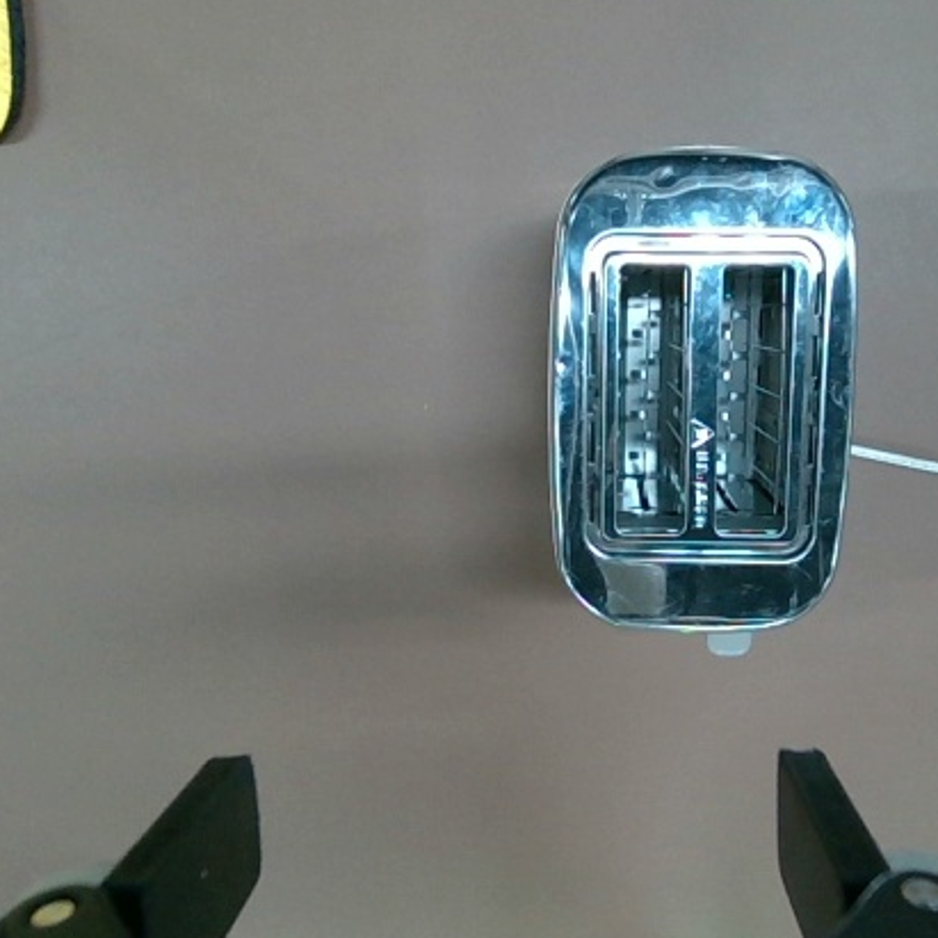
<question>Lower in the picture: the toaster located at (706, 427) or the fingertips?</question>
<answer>the fingertips</answer>
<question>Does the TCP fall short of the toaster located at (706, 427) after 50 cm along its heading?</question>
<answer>no</answer>
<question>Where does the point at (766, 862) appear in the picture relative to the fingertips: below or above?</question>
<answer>below</answer>
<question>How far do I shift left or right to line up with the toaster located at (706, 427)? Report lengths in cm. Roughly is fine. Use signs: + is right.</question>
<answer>+8</answer>
